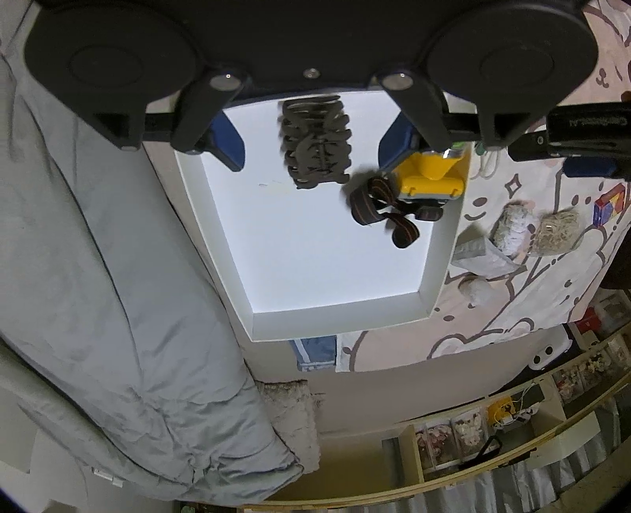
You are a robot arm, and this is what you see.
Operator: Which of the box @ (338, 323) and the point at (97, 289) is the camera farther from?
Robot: The box @ (338, 323)
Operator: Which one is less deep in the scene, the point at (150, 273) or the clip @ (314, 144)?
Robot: The clip @ (314, 144)
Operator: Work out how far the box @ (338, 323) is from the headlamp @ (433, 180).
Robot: 25cm
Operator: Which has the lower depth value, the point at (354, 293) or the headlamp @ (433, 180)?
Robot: The headlamp @ (433, 180)
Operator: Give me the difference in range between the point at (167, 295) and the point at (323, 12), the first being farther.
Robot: 29cm
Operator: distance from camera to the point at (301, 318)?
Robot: 43cm
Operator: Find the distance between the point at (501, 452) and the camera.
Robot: 82cm
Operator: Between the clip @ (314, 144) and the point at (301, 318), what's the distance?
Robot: 27cm
